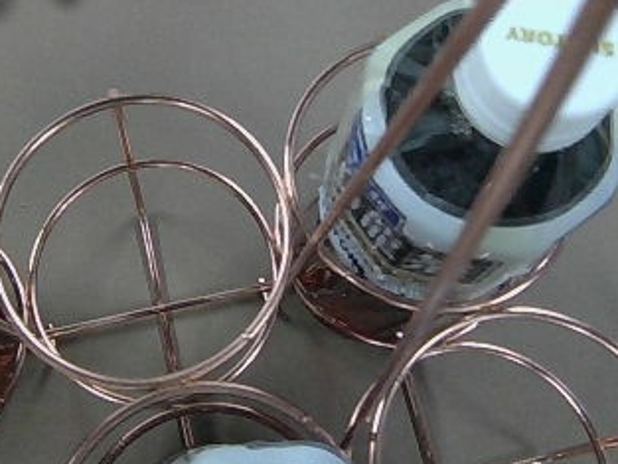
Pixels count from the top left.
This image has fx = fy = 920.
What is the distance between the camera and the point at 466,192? 20.3 centimetres
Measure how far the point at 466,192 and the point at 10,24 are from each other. 26.9 centimetres
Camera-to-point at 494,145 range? 19.6 centimetres
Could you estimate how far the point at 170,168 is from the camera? 38.6 centimetres
